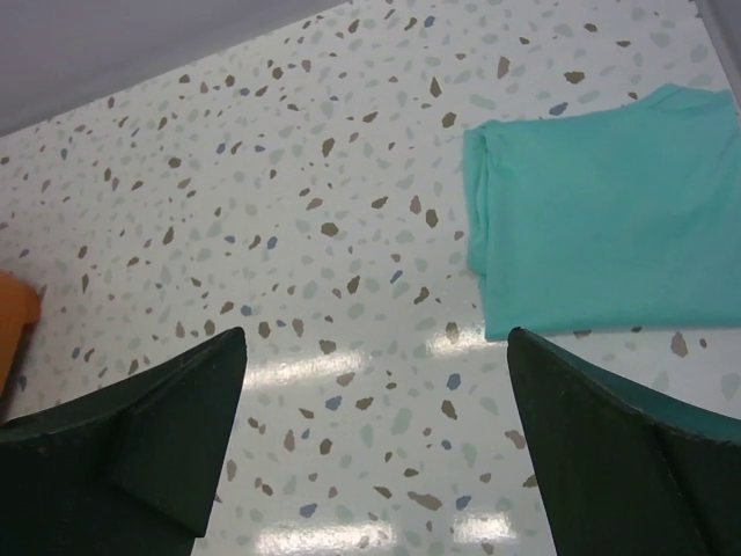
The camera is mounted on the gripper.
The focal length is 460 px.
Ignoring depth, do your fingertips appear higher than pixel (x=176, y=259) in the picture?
No
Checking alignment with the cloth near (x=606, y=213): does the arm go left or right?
Right
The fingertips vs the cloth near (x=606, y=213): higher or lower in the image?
Lower
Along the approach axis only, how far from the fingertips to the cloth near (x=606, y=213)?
Approx. 21.7 cm
